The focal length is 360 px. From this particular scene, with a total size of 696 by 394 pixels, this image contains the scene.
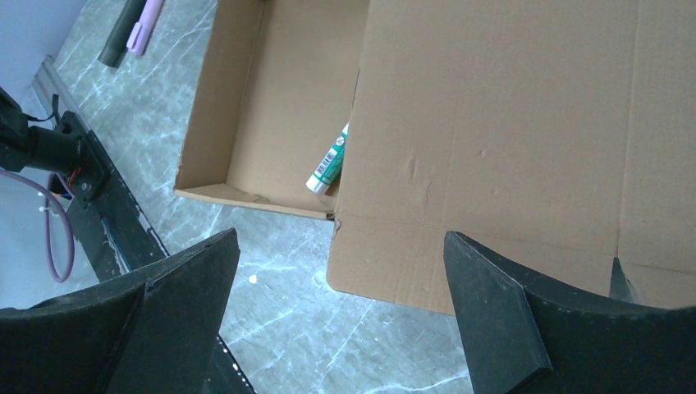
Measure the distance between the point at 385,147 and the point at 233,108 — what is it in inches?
8.78

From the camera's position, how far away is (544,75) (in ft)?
0.77

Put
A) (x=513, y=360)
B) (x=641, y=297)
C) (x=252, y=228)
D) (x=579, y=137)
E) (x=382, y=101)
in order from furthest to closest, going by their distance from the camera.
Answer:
1. (x=252, y=228)
2. (x=382, y=101)
3. (x=579, y=137)
4. (x=641, y=297)
5. (x=513, y=360)

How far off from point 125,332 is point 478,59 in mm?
253

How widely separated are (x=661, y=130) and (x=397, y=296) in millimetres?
189

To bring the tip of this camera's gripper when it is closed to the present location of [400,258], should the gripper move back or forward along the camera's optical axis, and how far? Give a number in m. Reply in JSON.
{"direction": "forward", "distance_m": 0.079}

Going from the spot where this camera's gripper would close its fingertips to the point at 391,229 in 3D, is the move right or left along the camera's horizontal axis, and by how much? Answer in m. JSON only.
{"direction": "right", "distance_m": 0.031}

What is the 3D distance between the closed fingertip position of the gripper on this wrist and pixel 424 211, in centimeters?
10.8

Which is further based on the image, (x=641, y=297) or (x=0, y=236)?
(x=0, y=236)

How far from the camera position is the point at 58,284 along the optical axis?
536mm

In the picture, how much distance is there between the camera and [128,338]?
0.08m

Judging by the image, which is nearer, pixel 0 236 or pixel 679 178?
pixel 679 178

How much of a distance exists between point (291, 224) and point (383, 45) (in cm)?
18.5

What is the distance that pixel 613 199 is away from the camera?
0.703 feet

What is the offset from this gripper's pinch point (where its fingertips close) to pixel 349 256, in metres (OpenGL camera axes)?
(0.002, -0.021, -0.085)

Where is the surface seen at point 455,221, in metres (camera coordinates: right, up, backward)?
(0.067, -0.017, -0.237)

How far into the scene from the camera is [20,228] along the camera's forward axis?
0.63m

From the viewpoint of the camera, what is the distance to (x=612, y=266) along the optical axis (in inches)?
8.17

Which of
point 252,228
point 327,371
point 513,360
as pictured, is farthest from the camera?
point 252,228

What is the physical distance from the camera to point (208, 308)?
118 millimetres

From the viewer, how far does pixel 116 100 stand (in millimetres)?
554

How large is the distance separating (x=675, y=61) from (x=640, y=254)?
12.2cm

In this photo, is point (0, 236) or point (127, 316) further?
point (0, 236)

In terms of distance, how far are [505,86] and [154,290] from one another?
0.777ft

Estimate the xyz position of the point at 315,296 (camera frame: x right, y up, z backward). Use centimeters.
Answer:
(-3.6, -9.3, -32.7)

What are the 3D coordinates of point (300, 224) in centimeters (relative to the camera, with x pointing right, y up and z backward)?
(-5.2, -2.8, -34.8)

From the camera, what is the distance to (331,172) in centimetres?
32.1
